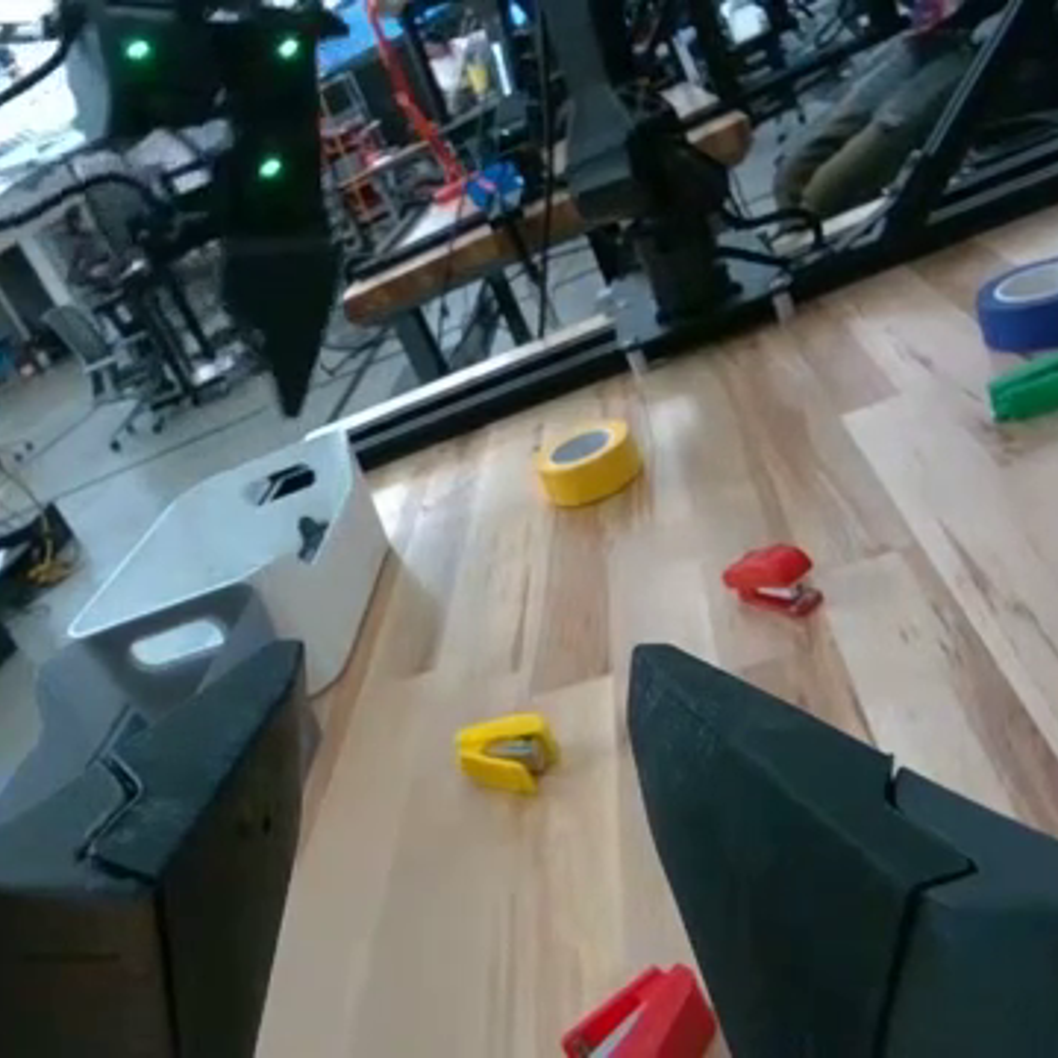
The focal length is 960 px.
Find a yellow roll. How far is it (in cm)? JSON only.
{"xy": [583, 459], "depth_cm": 56.9}
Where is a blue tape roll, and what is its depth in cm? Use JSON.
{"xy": [1053, 298], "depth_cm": 46.6}
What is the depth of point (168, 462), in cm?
460.7
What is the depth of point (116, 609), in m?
0.553
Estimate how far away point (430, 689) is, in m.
0.474
